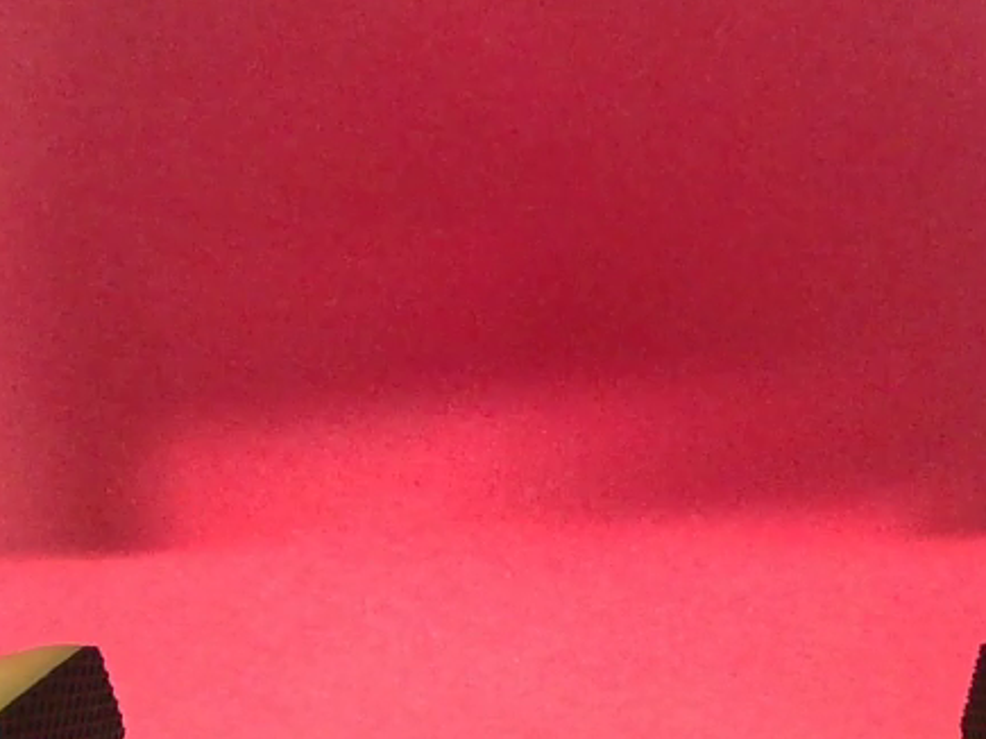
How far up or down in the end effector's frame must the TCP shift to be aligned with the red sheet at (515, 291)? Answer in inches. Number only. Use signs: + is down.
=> -1.3
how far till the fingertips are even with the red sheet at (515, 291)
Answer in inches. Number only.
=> 1.0
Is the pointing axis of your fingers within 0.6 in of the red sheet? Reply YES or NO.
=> NO.
